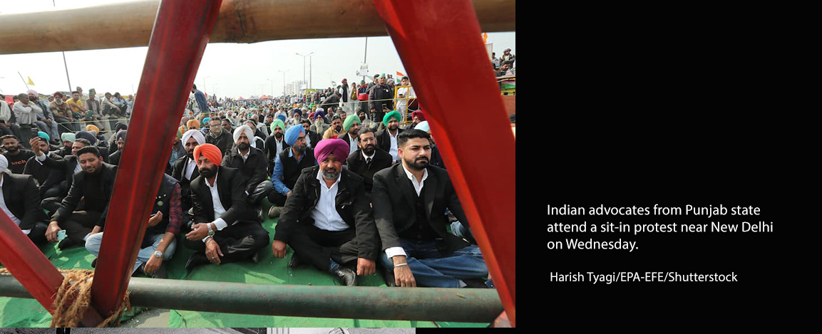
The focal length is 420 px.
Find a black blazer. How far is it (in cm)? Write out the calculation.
Location: (344, 206)
Endpoints: (289, 196), (373, 221)
Apparent size = sqrt((373 - 289)^2 + (221 - 196)^2) = 88 px
True size ≈ 58.4 cm
Depth = focal length * true size / apparent size = 420 * 58.4 / 88 = 278.7 cm
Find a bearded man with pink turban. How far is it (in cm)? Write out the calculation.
Location: (329, 217)
Endpoints: (321, 140), (342, 283)
Apparent size = sqrt((342 - 321)^2 + (283 - 140)^2) = 145 px
True size ≈ 95.4 cm
Depth = focal length * true size / apparent size = 420 * 95.4 / 145 = 276.3 cm
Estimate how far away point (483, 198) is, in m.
0.880
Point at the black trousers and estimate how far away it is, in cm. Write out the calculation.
Location: (235, 241)
Endpoints: (186, 246), (268, 236)
Apparent size = sqrt((268 - 186)^2 + (246 - 236)^2) = 83 px
True size ≈ 53.8 cm
Depth = focal length * true size / apparent size = 420 * 53.8 / 83 = 272.2 cm
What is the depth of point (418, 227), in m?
2.647
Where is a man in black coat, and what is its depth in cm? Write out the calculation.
Location: (422, 221)
Endpoints: (401, 134), (443, 285)
Apparent size = sqrt((443 - 401)^2 + (285 - 134)^2) = 157 px
True size ≈ 97.6 cm
Depth = focal length * true size / apparent size = 420 * 97.6 / 157 = 261.1 cm
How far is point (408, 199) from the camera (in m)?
2.634
